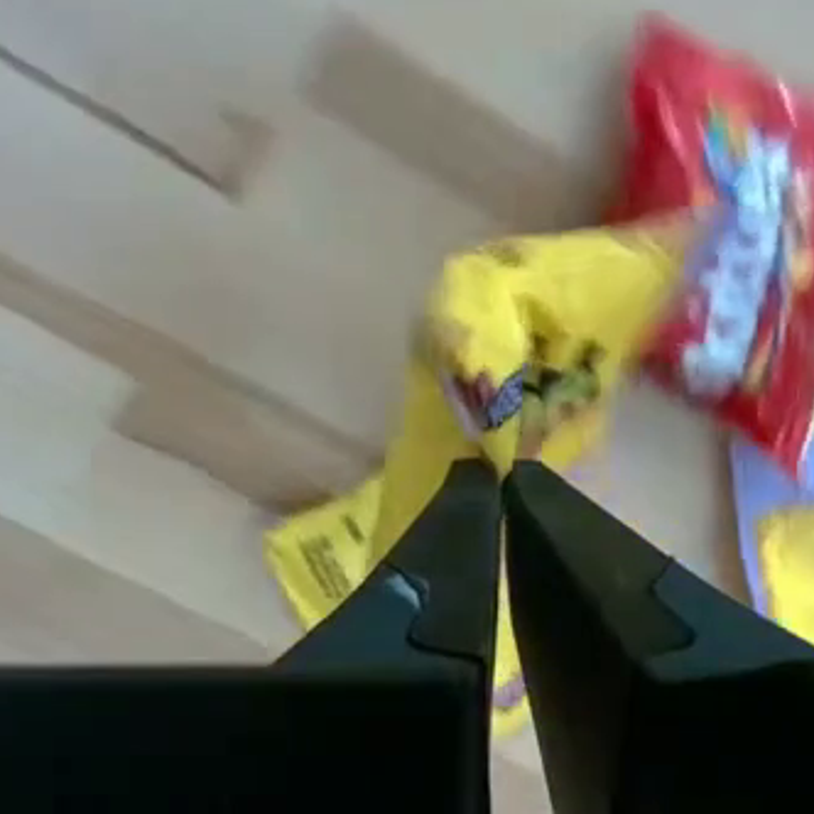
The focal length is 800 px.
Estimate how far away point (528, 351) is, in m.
0.110
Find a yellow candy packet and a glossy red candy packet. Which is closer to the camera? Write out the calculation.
Yellow candy packet: at (545, 302), depth ~ 11.1 cm
Glossy red candy packet: at (768, 153), depth ~ 15.9 cm
Depths: 11.1 < 15.9
Answer: yellow candy packet
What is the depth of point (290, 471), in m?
0.185
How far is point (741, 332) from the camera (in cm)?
16.3
